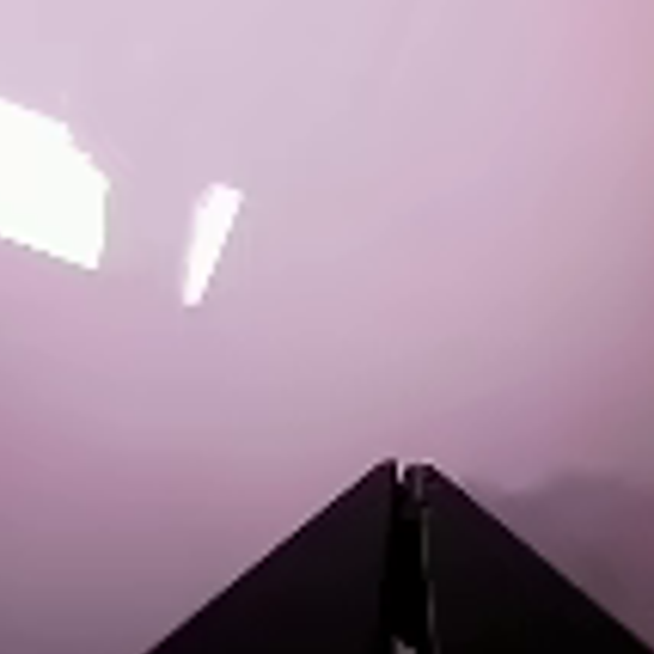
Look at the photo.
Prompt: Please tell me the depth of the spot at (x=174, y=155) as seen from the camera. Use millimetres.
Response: Approximately 413 millimetres.

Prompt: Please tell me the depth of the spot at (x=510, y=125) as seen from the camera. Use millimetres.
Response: Approximately 418 millimetres.

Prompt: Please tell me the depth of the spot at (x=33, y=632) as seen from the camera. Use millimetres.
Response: Approximately 455 millimetres.

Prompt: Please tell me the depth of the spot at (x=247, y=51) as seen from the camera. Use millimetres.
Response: Approximately 407 millimetres.

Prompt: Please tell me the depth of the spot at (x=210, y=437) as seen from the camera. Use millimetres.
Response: Approximately 438 millimetres.

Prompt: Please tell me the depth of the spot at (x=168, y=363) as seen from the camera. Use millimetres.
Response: Approximately 430 millimetres.

